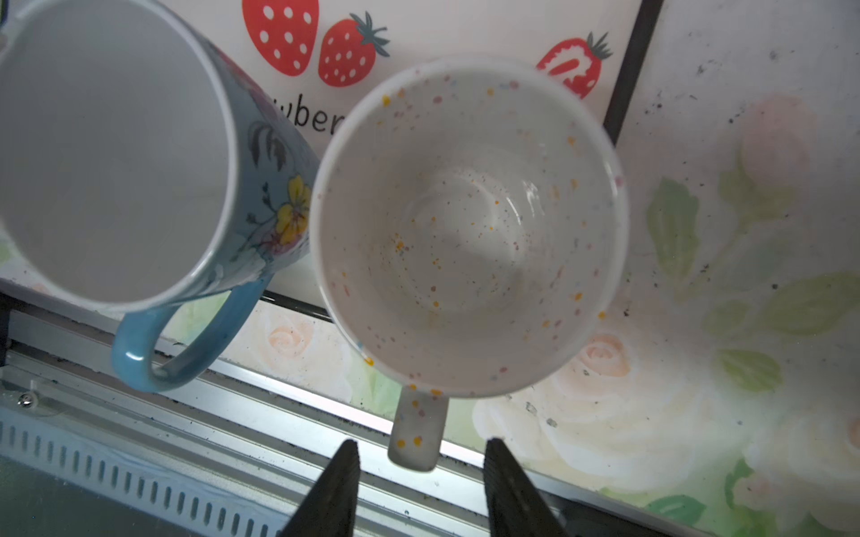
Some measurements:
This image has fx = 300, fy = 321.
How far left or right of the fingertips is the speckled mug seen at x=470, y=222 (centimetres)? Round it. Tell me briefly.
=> Looks like 3 cm to the right.
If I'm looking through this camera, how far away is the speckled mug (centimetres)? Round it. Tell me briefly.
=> 17 cm from the camera.
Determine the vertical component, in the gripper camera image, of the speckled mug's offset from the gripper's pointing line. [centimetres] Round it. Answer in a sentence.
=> Go 4 cm up.
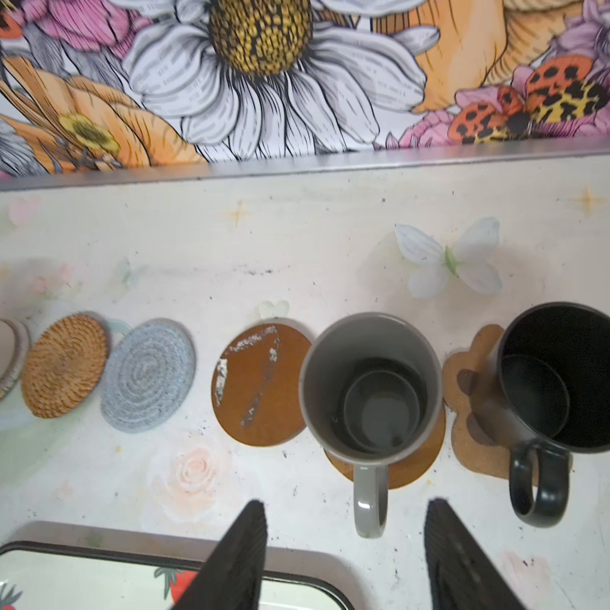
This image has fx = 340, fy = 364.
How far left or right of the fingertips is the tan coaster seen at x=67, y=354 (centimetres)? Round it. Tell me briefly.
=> Looks like 30 cm to the left.
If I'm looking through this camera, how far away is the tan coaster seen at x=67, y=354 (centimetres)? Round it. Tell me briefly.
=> 38 cm from the camera.
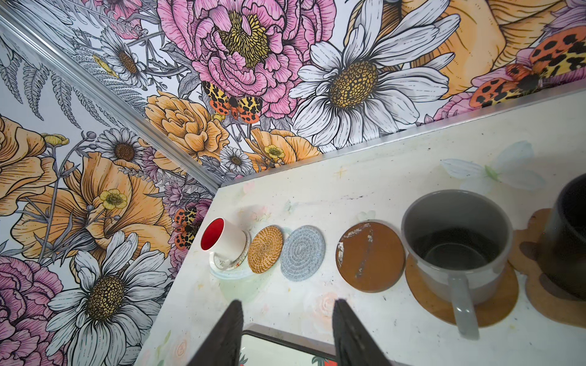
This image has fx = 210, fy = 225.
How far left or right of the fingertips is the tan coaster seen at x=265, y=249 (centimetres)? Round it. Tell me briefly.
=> Looks like 5 cm to the left.
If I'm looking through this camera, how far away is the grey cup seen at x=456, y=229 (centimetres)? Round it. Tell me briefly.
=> 25 cm from the camera.
